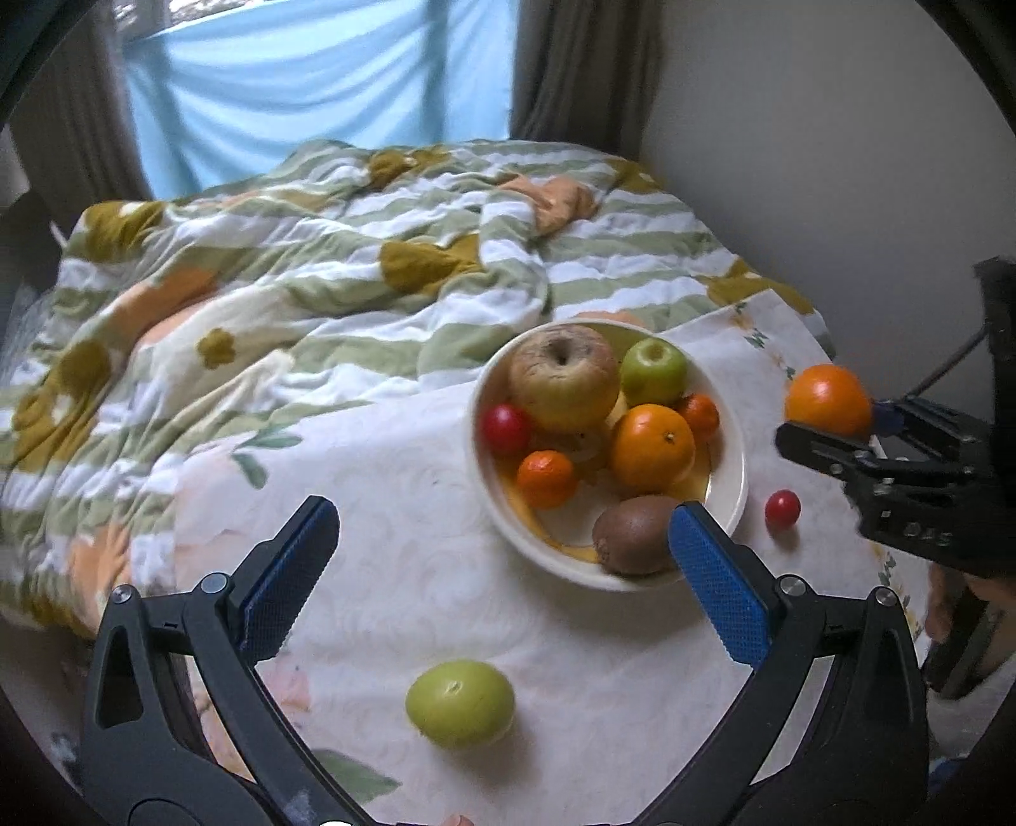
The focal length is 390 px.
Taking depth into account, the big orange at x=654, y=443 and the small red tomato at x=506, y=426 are 4 inches apart.
